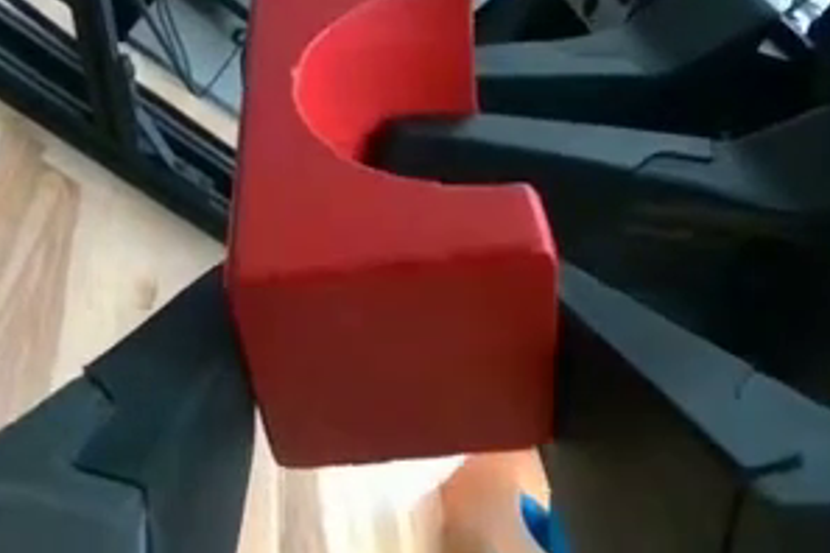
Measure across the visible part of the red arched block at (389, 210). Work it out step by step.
True size ≈ 2.8 cm
Edge pixels: (233, 226), (533, 196)
Size in the image = √((533 - 233)² + (226 - 196)²) = 301 px
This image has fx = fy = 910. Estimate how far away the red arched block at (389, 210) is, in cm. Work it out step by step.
Depth = focal length · true size / size in the image = 910 · 2.8 / 301 = 8.5 cm
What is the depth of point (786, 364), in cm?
13.8
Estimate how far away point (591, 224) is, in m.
0.136
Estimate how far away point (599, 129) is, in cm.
13.7
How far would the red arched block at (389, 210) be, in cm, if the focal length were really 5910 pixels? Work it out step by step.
Depth = focal length · true size / size in the image = 5910 · 2.8 / 301 = 55.0 cm
